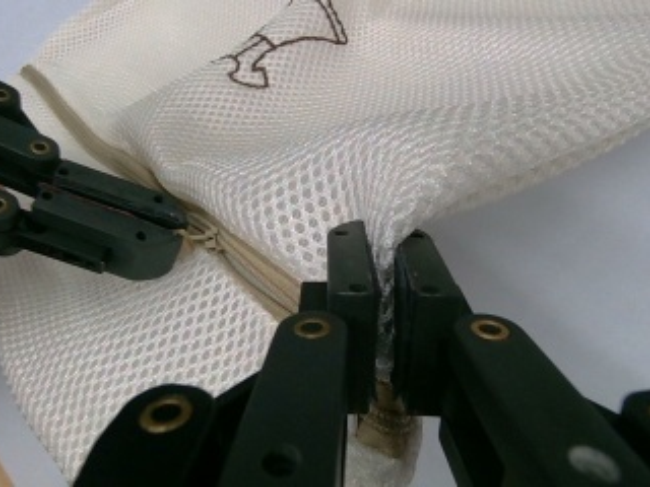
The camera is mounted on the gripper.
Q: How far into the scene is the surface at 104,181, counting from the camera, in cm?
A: The depth is 15.2 centimeters.
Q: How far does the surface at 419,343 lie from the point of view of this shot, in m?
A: Close to 0.079 meters.
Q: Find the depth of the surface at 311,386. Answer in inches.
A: 2.4 inches, roughly.
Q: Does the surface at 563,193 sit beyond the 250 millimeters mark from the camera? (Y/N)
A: N.
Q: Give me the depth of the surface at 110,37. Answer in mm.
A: The surface at 110,37 sits about 307 millimeters away.
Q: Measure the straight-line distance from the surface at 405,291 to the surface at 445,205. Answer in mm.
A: 38 millimeters
